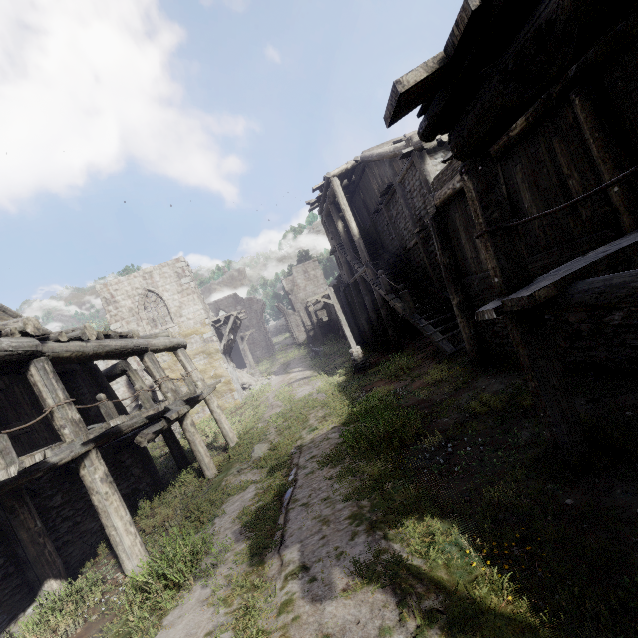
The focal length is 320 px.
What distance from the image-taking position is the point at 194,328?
882 inches

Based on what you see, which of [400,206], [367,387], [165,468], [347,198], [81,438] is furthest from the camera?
[347,198]

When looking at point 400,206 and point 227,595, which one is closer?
point 227,595

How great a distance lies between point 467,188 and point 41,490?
1074 centimetres

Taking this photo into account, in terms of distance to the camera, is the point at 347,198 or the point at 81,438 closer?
the point at 81,438

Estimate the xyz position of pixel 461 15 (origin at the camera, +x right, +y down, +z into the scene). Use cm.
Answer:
(122, -261, 275)

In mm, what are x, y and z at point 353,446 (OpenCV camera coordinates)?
(734, 2713, 6809)

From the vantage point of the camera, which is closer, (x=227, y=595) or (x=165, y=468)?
(x=227, y=595)

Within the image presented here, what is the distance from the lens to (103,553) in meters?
7.65

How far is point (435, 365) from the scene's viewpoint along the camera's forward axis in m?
11.1

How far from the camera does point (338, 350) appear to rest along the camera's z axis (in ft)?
92.9

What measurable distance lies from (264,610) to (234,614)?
0.42 m

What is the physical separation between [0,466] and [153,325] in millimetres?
24319

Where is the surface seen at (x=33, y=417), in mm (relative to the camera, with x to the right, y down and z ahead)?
(-7379, 2537, 8242)

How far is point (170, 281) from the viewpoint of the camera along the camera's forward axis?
2255 centimetres

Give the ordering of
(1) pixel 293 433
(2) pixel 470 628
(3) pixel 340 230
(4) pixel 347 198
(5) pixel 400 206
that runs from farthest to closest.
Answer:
1. (4) pixel 347 198
2. (3) pixel 340 230
3. (5) pixel 400 206
4. (1) pixel 293 433
5. (2) pixel 470 628

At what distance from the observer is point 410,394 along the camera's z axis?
32.3 feet

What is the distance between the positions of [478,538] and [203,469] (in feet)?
30.2

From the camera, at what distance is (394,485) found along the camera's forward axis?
515cm

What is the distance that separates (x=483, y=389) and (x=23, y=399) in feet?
38.2

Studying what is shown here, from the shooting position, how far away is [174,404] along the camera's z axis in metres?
10.0

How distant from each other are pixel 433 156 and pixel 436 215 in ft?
18.0

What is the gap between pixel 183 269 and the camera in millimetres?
22766
